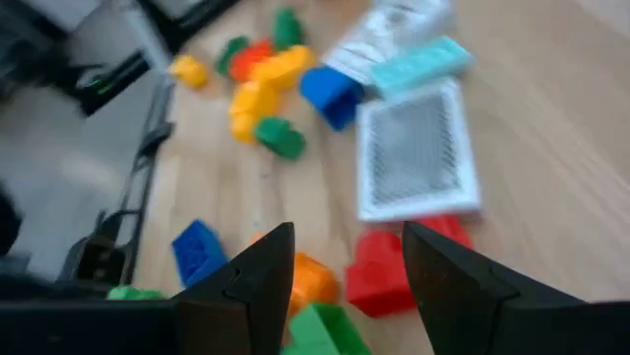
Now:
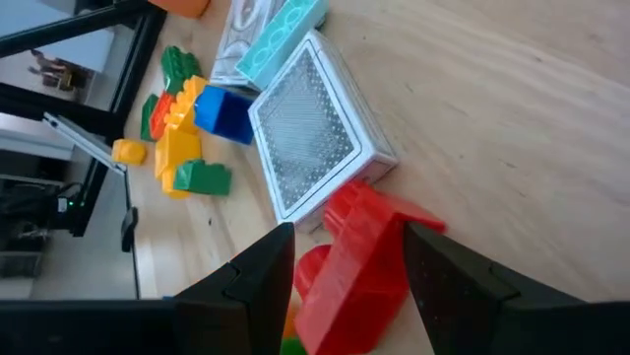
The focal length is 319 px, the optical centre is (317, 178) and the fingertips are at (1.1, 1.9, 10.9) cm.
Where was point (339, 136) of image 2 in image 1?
[447, 172]
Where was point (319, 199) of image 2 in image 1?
[408, 211]
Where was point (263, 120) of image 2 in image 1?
[374, 123]
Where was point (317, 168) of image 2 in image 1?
[416, 186]
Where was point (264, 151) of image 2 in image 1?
[365, 148]
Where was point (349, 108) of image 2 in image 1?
[466, 157]
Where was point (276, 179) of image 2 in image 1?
[369, 177]
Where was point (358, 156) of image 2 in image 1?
[459, 195]
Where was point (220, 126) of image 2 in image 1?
[327, 108]
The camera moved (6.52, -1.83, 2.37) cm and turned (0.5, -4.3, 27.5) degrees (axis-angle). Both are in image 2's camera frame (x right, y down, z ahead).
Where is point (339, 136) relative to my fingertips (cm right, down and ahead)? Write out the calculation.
Same point in image 1: (447, 172)
Lens distortion: small
Without the rotation = (447, 172) rotated by (-0.5, 4.3, -27.5) degrees = (457, 108)
Shift in x = 457 - 339 = 118 px
Pixels from centre = 457 - 317 = 140 px
Depth = (focal length * move right - pixels from centre * move ahead) / shift = (319 * 6.52 - 140 * 2.37) / 118 = (2079.88 - 331.8) / 118 = 1748.08 / 118 = 14.8 cm
Right of the camera = (x - centre x) * depth / focal length = (339 - 317) * 14.8 / 319 = 1.0 cm
Down from the camera = (y - centre y) * depth / focal length = (136 - 178) * 14.8 / 319 = -1.9 cm
From the fingertips = (right, down, depth) - fingertips = (1.0, -1.9, 14.8) - (1.1, 1.9, 10.9) = (-0.1, -3.8, 3.9) cm
Between the fingers? no
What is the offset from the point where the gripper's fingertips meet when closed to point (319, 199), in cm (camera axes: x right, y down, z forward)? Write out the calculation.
Same point in image 1: (408, 211)
Lens distortion: small
Without the rotation = (408, 211) rotated by (-0.5, 4.3, -27.5) degrees = (439, 162)
Shift in x = 439 - 319 = 120 px
Pixels from centre = 439 - 317 = 122 px
Depth = (focal length * move right - pixels from centre * move ahead) / shift = (319 * 6.52 - 122 * 2.37) / 120 = (2079.88 - 289.14) / 120 = 1790.74 / 120 = 14.9 cm
Right of the camera = (x - centre x) * depth / focal length = (319 - 317) * 14.9 / 319 = 0.1 cm
Down from the camera = (y - centre y) * depth / focal length = (199 - 178) * 14.9 / 319 = 1.0 cm
From the fingertips = (right, down, depth) - fingertips = (0.1, 1.0, 14.9) - (1.1, 1.9, 10.9) = (-1.0, -0.9, 4.0) cm
Between the fingers? no
